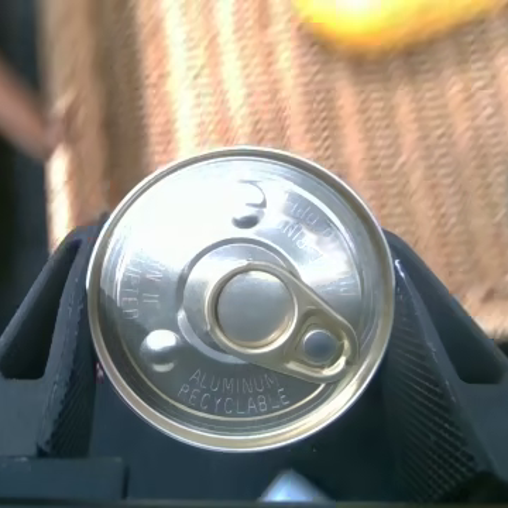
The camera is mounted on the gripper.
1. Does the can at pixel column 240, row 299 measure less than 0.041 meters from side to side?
No.
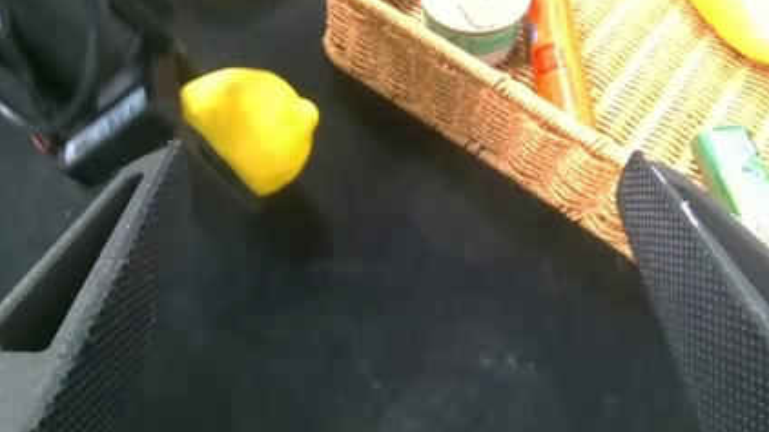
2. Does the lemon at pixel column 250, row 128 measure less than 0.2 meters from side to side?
Yes.
